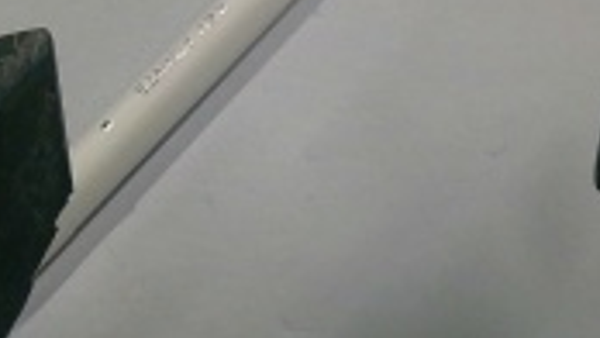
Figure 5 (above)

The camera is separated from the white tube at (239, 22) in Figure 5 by 17.0 centimetres.
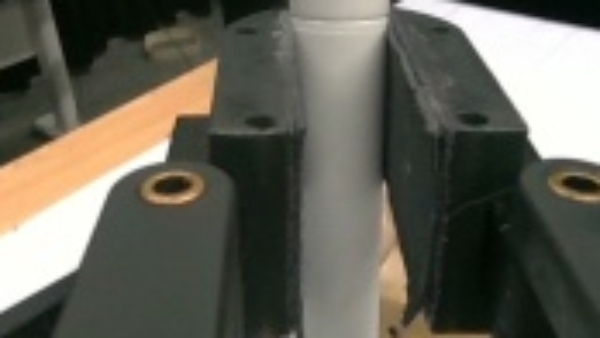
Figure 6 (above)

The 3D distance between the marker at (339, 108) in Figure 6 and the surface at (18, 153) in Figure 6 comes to 183.1 centimetres.
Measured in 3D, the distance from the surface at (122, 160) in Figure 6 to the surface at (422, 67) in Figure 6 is 40.4 centimetres.
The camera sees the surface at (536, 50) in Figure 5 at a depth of 15.8 centimetres.
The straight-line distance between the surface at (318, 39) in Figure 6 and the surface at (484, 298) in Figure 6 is 3.8 centimetres.
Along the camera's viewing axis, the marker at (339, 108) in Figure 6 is 10.0 centimetres out.
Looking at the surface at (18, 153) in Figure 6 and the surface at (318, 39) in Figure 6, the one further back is the surface at (18, 153) in Figure 6.
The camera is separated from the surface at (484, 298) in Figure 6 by 8.7 centimetres.
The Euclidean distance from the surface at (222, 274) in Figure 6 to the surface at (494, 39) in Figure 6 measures 53.5 centimetres.
